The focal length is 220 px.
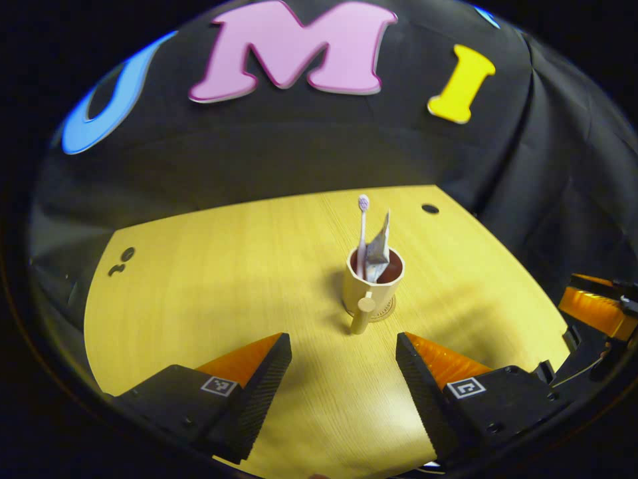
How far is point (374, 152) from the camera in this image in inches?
17.98

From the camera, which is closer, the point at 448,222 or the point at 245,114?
the point at 245,114

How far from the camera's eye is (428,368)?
0.080 meters

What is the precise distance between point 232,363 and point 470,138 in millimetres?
726

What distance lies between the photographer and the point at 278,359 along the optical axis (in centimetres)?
10.8

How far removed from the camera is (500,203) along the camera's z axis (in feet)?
1.934

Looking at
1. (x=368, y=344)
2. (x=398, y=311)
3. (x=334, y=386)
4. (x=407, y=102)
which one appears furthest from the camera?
(x=407, y=102)

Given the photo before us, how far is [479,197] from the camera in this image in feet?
2.171

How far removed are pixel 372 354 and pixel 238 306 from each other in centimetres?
22.1

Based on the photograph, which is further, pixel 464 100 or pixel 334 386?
pixel 464 100

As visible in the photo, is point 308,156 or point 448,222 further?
point 448,222

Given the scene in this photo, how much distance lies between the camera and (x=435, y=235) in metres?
0.446

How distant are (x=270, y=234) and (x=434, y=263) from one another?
1.134 ft

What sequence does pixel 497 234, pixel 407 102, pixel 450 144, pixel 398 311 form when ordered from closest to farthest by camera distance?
pixel 398 311 → pixel 407 102 → pixel 450 144 → pixel 497 234

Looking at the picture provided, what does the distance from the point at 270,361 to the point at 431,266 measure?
374mm

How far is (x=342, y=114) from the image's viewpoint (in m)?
0.356

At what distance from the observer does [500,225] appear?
0.625m

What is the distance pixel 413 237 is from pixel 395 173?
0.747ft

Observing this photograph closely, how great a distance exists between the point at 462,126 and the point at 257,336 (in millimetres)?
714

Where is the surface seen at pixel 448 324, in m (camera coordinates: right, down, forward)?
(0.210, 0.161, 0.279)

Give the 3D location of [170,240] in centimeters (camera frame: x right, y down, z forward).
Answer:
(-36.2, 0.0, 42.5)

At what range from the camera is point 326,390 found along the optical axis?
21.2 centimetres

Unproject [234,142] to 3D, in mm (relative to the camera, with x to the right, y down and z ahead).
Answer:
(-170, -212, 352)
